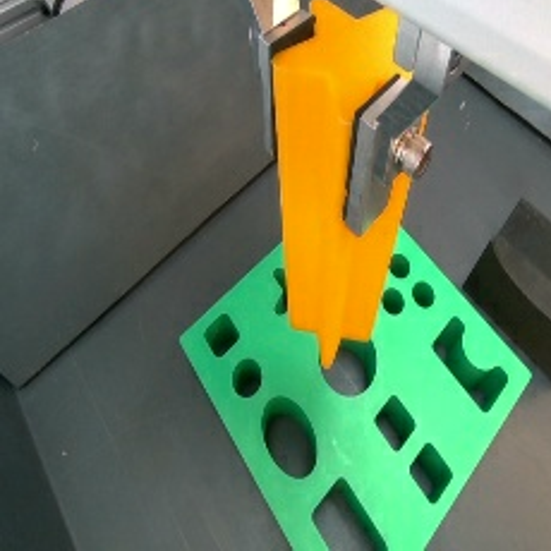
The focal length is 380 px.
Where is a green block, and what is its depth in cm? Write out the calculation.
Pixel: (441, 384)
Endpoints: (258, 478), (463, 298)
Size in the image = √((463 − 258)² + (478 − 298)²) = 273 px
True size ≈ 22.6 cm
Depth = focal length × true size ÷ size in the image = 380 × 22.6 ÷ 273 = 31.5 cm
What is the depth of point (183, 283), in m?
0.42
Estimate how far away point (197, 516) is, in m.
0.33
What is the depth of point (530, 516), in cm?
33.3
